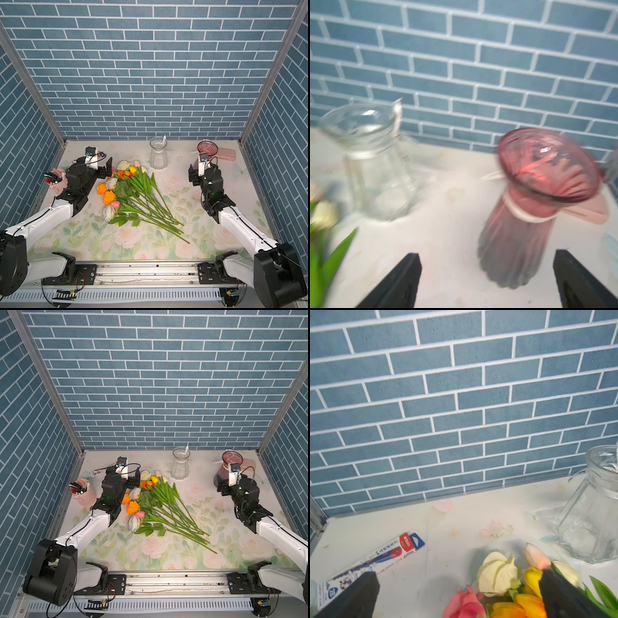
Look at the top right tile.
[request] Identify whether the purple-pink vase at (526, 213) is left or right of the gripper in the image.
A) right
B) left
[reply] A
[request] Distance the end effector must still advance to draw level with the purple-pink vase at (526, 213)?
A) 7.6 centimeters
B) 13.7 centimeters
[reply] A
